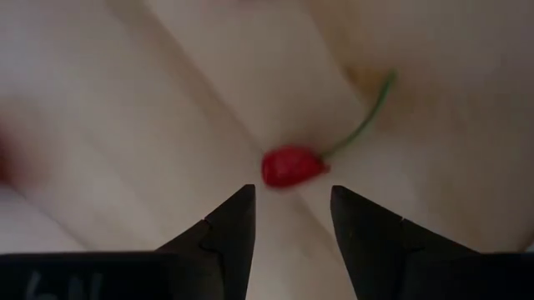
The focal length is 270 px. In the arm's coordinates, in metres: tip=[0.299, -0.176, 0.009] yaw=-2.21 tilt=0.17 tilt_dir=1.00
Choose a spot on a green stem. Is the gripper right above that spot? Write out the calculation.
Green stem: pixel (327, 154)
Going straight down, the gripper lands at: (295, 191)
Offset right in the image ≈ 0.012 m
Offset up in the image ≈ 0.012 m
Image right, in the arm's axes = (cos(yaw), sin(yaw)) = (cos(-2.21), sin(-2.21)) = (-0.597, -0.803)
Image up, in the arm's axes = (-sin(yaw), cos(yaw)) = (0.803, -0.597)
Move = offset right * image right + offset up * image up = 0.012 * (-0.597, -0.803) + 0.012 * (0.803, -0.597) = (0.002, -0.017) m
New position = tip + move = (0.299, -0.176) + (0.002, -0.017) = (0.301, -0.193) m
Distance to move = sqrt(0.002^2 + (-0.017)^2) = 0.017 m
Lined up (within 0.02 m)? 0.017 < 0.02, so yes
